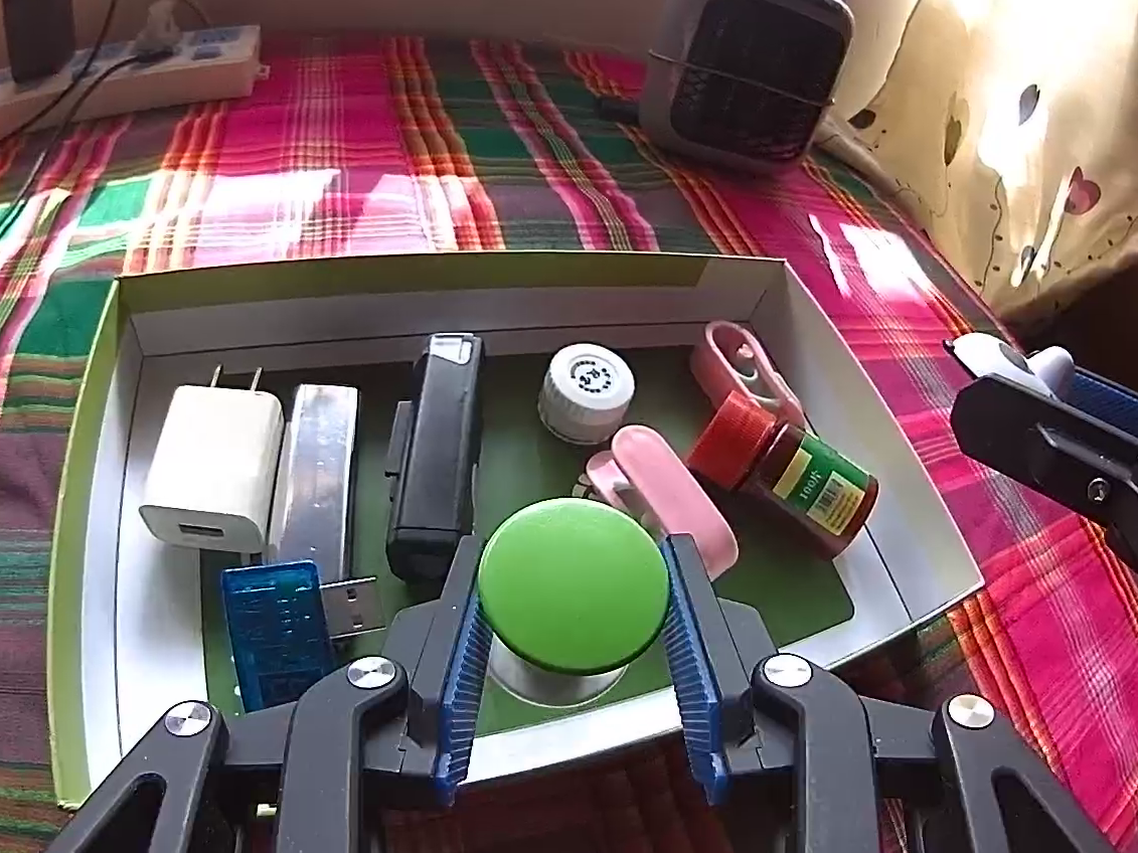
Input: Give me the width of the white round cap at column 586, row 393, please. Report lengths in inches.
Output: It's about 1.0 inches across.
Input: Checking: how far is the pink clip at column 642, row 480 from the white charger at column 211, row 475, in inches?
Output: approx 4.4 inches
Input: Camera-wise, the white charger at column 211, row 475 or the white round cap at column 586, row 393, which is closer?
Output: I'd say the white charger.
